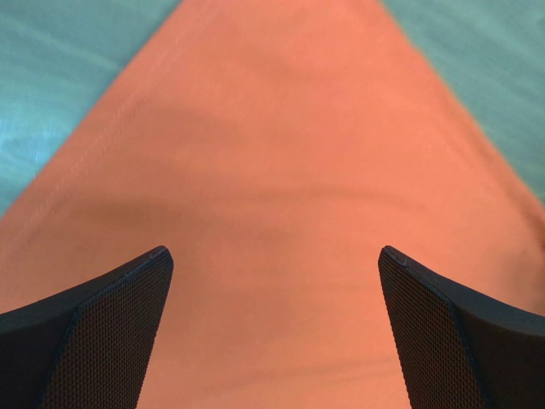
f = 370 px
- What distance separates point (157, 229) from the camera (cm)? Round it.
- 22 cm
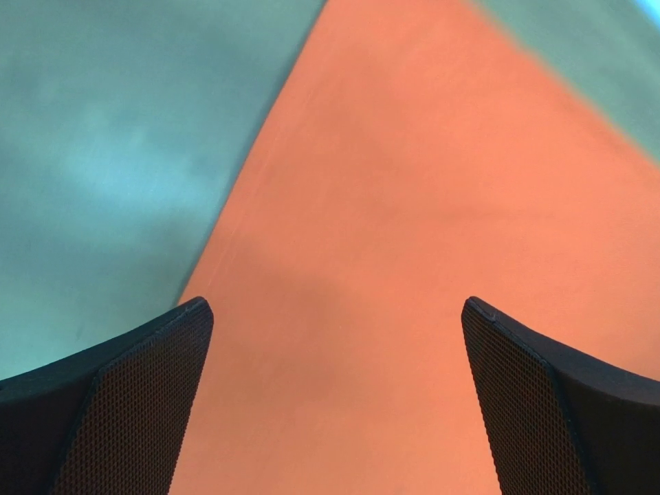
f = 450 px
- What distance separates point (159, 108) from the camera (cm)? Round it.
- 24 cm
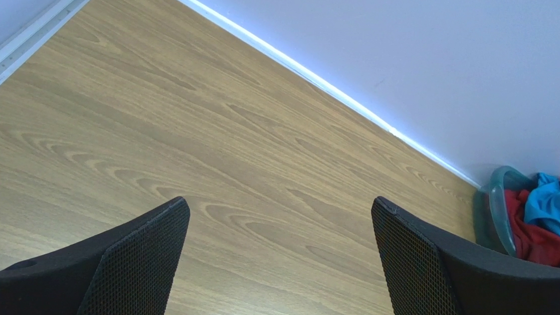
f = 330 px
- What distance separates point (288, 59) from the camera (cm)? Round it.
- 61 cm
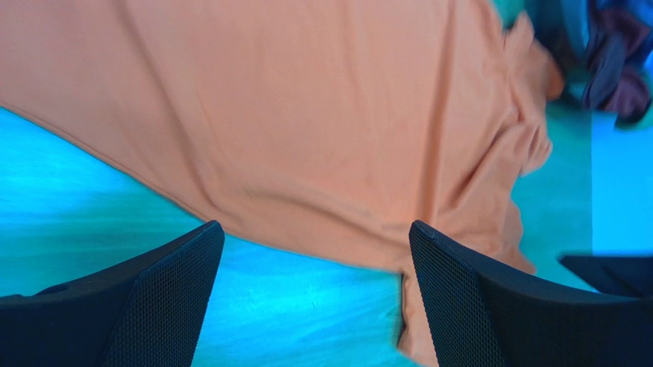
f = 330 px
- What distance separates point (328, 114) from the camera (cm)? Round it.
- 29 cm
